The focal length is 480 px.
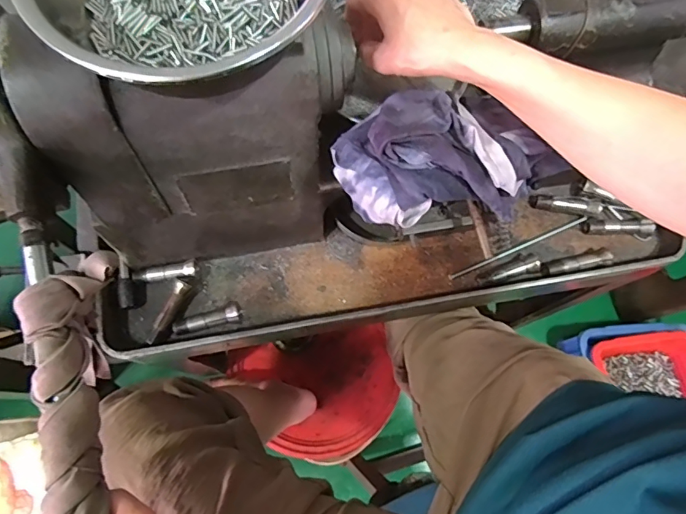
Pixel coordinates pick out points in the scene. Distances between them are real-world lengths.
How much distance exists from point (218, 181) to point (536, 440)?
332 millimetres

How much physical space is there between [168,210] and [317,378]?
0.494 meters

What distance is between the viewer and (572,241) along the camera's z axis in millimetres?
600

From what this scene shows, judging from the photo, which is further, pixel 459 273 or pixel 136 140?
pixel 459 273

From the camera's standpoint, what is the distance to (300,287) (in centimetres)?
56.9

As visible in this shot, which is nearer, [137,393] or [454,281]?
[137,393]

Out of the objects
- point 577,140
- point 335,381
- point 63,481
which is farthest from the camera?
point 335,381

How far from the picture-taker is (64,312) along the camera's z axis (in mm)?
320

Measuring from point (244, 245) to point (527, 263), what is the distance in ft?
1.097

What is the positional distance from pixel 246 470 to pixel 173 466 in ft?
0.200

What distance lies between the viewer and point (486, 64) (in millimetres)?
330

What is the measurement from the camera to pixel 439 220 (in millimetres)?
413

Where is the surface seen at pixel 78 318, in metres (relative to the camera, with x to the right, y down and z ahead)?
(-0.187, 0.043, 0.339)

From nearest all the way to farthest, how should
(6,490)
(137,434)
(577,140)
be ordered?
(577,140), (137,434), (6,490)

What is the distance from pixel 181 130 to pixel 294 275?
0.248 meters

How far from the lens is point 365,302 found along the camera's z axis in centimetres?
56.7

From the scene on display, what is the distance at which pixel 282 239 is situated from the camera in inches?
22.41

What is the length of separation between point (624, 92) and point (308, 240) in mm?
363

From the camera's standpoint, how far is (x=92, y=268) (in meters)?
0.329

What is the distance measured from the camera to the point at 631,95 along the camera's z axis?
0.308 metres

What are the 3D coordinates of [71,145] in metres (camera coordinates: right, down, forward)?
(-0.197, -0.081, 0.348)

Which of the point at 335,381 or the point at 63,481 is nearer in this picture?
the point at 63,481

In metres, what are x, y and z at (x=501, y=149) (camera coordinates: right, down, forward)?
(0.117, -0.079, 0.354)
